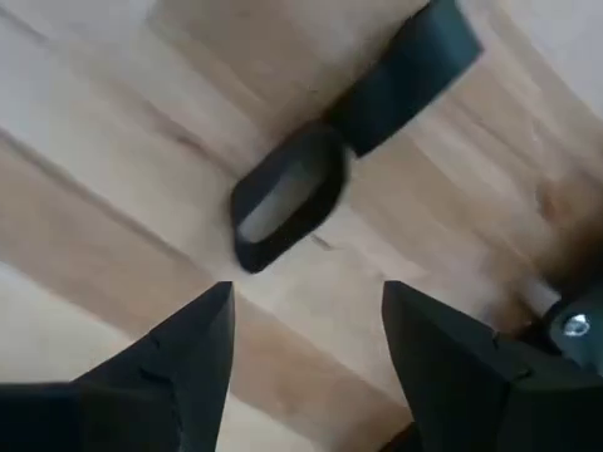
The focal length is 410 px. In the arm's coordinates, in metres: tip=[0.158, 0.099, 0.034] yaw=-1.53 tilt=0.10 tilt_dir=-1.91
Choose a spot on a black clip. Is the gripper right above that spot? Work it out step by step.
Black clip: at (289, 206)
Spot straight below the gripper: (298, 238)
Offset right in the picture ≈ -0.004 m
Offset up in the picture ≈ 0.010 m
Picture right, in the arm's axes = (cos(yaw), sin(yaw)) = (cos(-1.53), sin(-1.53)) = (0.041, -0.999)
Picture up, in the arm's axes = (-sin(yaw), cos(yaw)) = (0.999, 0.041)
Move = offset right × picture right + offset up × picture up = -0.004 × (0.041, -0.999) + 0.010 × (0.999, 0.041) = (0.010, 0.004) m
New position = tip + move = (0.158, 0.099) + (0.010, 0.004) = (0.168, 0.103) m
Distance to move = √(0.010² + 0.004²) = 0.011 m
Lined up (within 0.02 m)? 0.011 < 0.02, so yes
